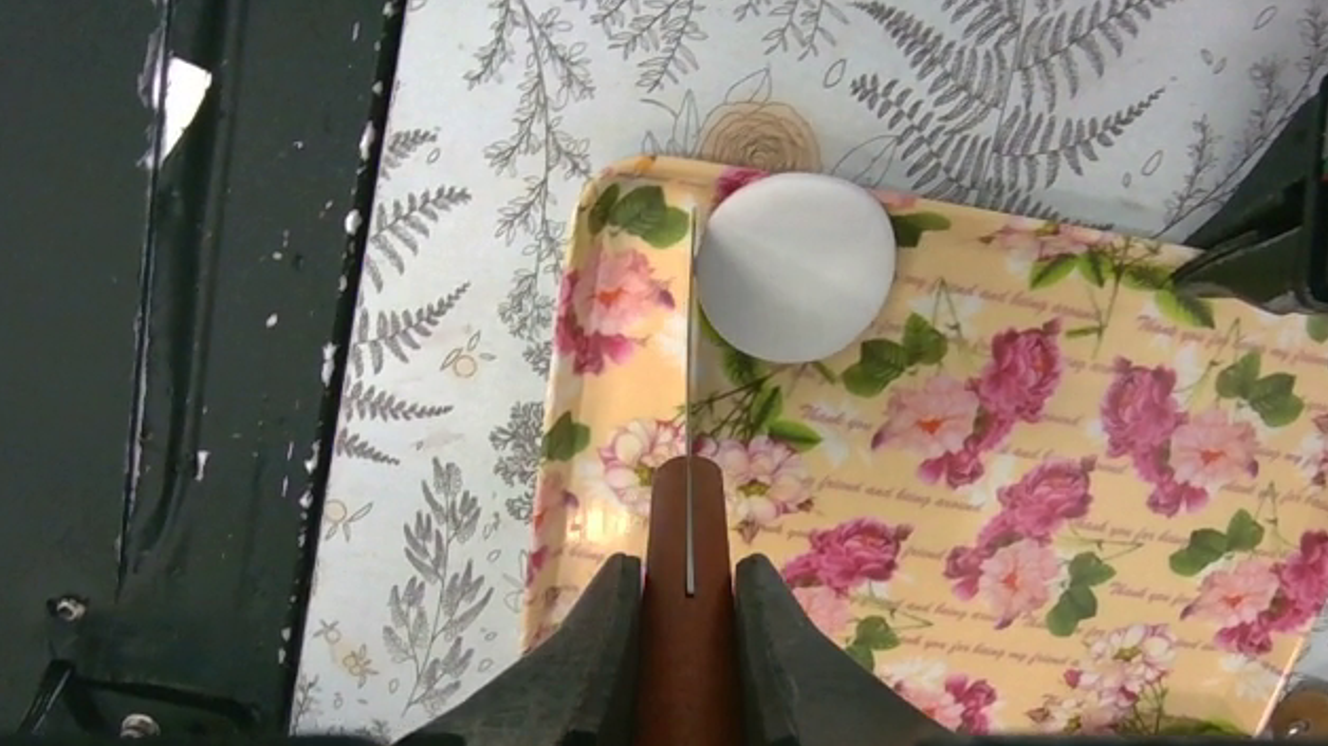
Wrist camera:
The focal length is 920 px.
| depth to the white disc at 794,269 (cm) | 29 |
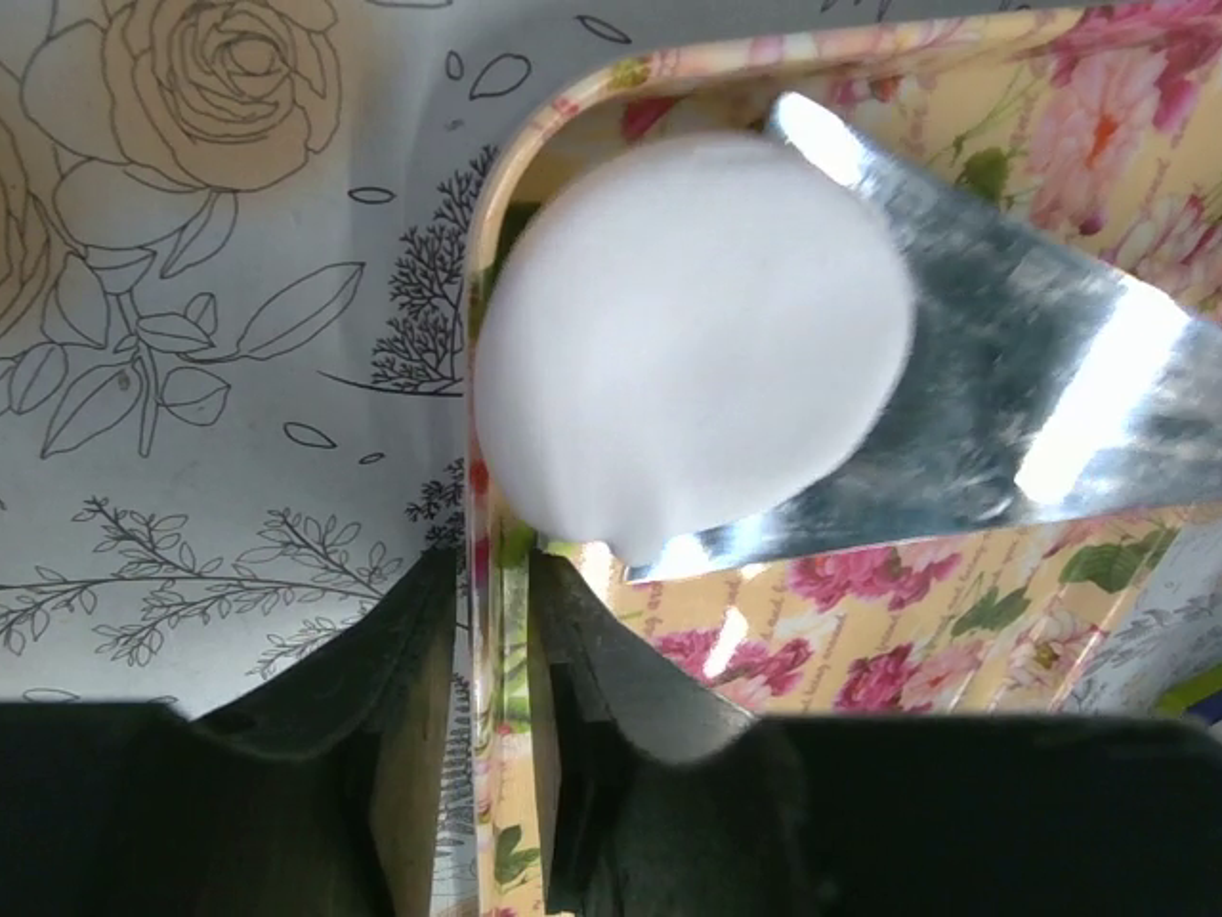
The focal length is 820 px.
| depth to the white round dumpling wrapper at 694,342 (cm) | 10 |
